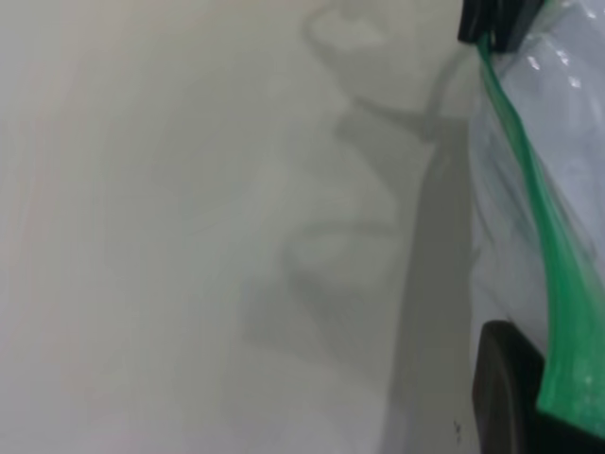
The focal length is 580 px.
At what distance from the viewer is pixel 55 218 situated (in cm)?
28.7

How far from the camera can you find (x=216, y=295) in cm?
27.2

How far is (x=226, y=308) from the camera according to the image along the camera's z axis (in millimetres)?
269

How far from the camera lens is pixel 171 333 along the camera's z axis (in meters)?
0.26

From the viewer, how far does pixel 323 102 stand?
0.32 metres

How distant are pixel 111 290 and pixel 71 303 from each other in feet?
0.06

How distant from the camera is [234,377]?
0.25 metres

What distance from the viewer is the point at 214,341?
0.856ft

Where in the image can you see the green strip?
(558, 312)

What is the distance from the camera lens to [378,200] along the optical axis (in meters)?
0.29

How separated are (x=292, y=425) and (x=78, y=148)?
0.18 metres

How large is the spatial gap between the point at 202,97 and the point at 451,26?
0.14 meters

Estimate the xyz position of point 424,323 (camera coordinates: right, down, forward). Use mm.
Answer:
(52, 40, 259)

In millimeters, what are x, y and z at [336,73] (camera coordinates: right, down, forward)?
(15, -89, 322)

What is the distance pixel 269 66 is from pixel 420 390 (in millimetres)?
191
